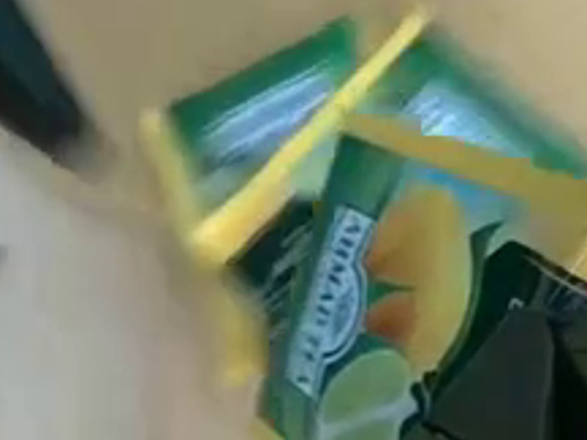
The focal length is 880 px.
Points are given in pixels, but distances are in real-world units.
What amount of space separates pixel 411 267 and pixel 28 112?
0.288 ft

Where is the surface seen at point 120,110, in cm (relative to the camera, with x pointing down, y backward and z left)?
(-2.9, -24.8, 4.3)

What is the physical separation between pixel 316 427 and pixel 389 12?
0.103 meters

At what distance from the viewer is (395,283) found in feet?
0.651

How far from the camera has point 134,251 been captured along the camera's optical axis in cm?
23.8

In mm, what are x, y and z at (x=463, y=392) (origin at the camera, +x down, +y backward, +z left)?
(16, -80, -16)

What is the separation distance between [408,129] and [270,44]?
49 millimetres

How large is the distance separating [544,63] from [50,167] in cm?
13.3

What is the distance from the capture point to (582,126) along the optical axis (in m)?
0.200

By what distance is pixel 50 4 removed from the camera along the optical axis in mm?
263

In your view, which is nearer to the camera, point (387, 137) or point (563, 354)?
point (563, 354)

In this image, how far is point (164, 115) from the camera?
0.241m

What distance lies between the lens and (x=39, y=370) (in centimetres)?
24.2

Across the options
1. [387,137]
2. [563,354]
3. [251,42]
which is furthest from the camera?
[251,42]

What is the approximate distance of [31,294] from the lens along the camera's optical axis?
24.7 cm

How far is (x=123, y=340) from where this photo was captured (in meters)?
0.234
